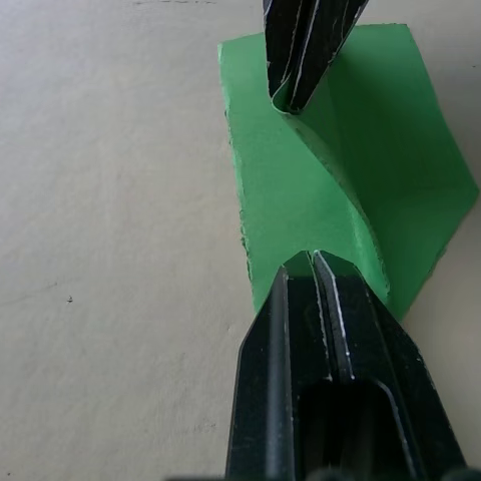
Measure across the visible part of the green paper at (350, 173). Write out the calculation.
Actual span ≈ 7.1 cm
Opposite edges: (237, 189), (461, 158)
Apparent span = √((461 - 237)² + (189 - 158)²) = 226 px
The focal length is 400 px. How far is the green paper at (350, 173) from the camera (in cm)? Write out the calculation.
Distance from the camera = focal length × actual span / apparent span = 400 × 7.1 / 226 = 12.6 cm
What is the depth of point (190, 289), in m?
0.105
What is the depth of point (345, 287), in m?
0.077
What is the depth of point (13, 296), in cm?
10.3
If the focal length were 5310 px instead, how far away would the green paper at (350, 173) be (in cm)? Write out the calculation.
Distance from the camera = focal length × actual span / apparent span = 5310 × 7.1 / 226 = 166.8 cm
